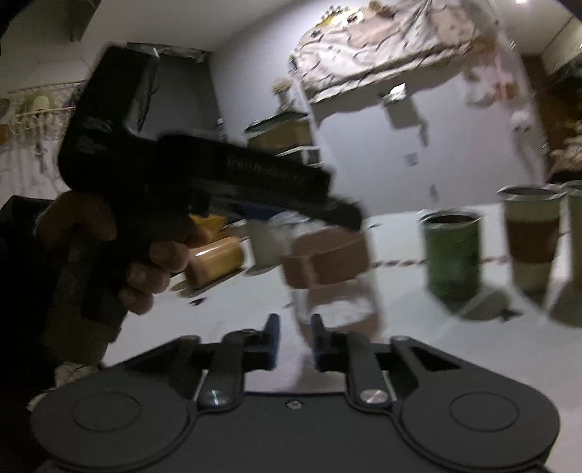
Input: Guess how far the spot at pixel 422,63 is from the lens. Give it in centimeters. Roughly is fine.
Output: Roughly 87 centimeters from the viewpoint.
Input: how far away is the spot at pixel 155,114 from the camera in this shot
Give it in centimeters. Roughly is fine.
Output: I'd say 120 centimeters.
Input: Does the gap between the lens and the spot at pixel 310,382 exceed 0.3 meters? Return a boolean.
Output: false
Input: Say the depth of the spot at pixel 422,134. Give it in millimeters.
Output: I'd estimate 1039 millimeters.
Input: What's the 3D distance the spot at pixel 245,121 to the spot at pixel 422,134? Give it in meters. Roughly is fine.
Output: Looks like 1.04 meters.
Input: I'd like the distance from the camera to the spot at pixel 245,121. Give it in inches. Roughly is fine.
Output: It's about 60 inches away.
